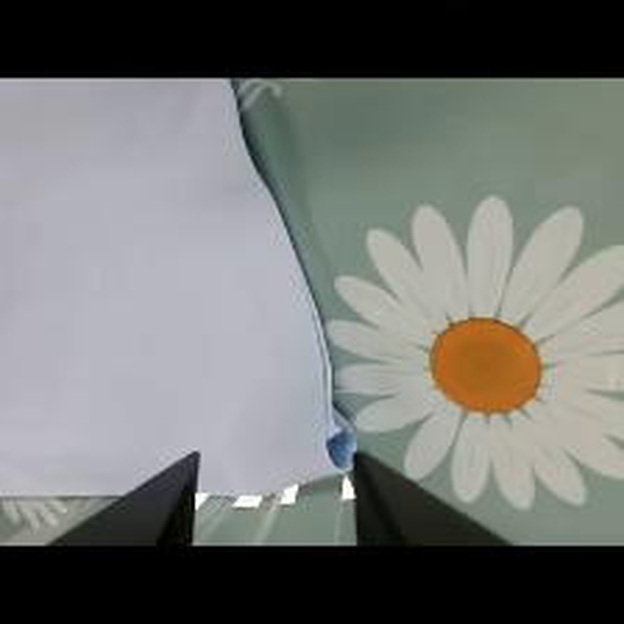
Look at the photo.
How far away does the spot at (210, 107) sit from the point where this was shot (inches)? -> About 8.9 inches
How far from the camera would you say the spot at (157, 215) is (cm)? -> About 25.7 centimetres
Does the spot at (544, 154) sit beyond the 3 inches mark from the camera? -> Yes
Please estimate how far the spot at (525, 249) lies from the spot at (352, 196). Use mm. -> About 58 millimetres
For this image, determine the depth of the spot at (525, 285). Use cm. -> About 20.4 centimetres
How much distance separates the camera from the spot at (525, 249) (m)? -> About 0.199 metres
